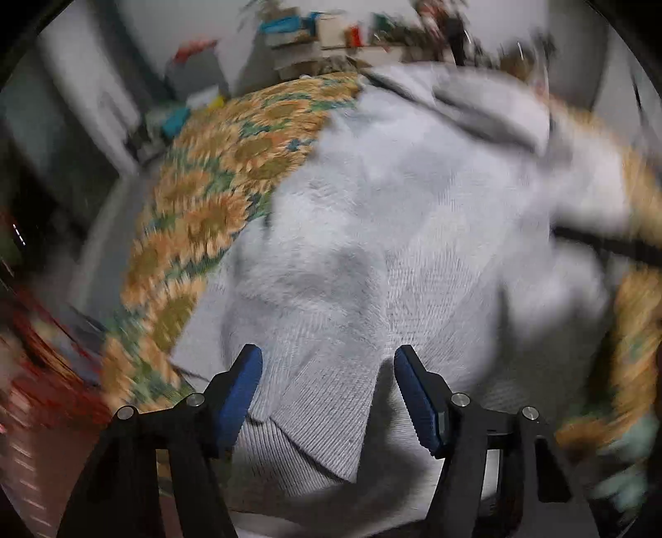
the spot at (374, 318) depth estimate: 6 inches
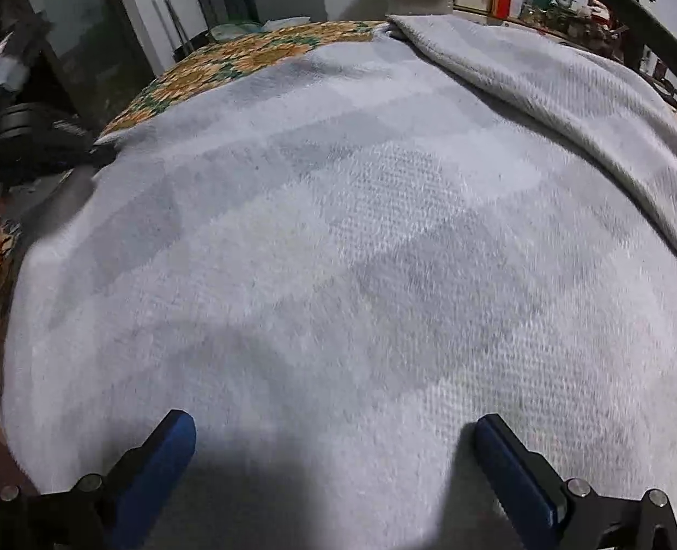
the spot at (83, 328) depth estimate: 6 inches
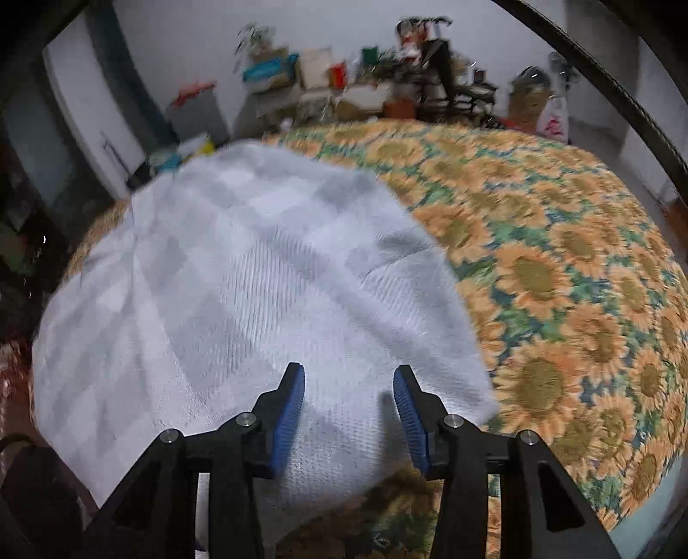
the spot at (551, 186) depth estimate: 10 inches
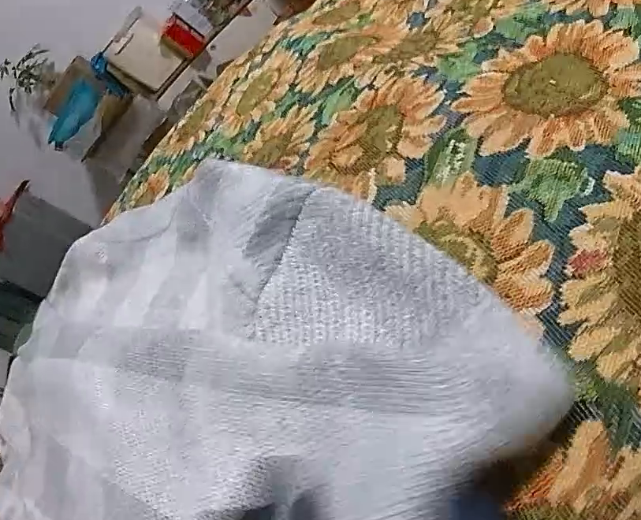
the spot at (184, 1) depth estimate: 79 inches
